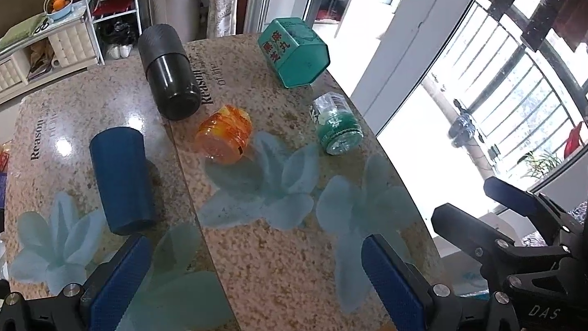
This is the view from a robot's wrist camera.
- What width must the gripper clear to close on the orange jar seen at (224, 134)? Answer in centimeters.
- 6.4 cm
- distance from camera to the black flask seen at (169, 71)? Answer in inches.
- 12.9 in
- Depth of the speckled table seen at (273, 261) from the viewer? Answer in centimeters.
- 29.2 cm
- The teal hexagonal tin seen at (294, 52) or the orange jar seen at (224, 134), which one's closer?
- The orange jar
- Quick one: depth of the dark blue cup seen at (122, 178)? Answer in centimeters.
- 24.8 cm
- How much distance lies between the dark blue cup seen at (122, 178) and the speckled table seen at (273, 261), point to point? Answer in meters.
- 0.201 m
